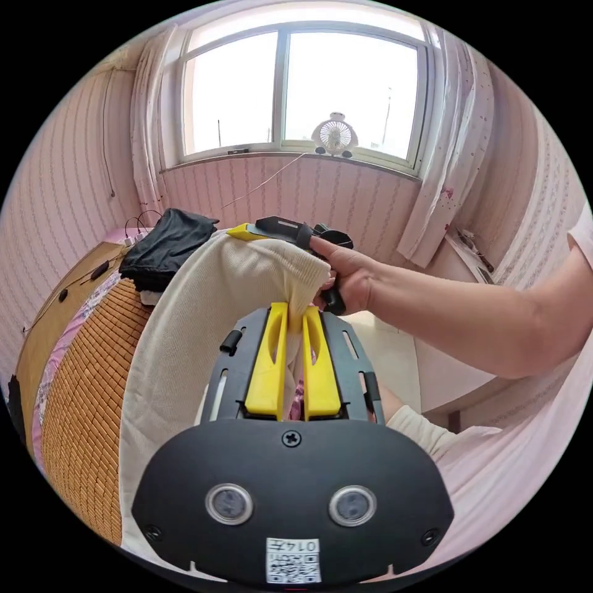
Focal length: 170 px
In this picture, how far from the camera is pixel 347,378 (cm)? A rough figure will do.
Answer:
7cm
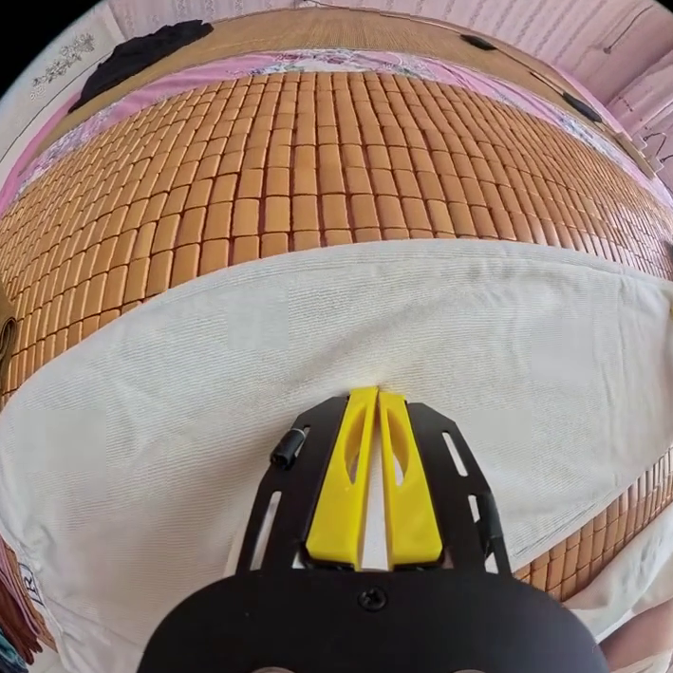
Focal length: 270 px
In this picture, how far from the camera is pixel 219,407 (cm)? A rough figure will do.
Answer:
13cm
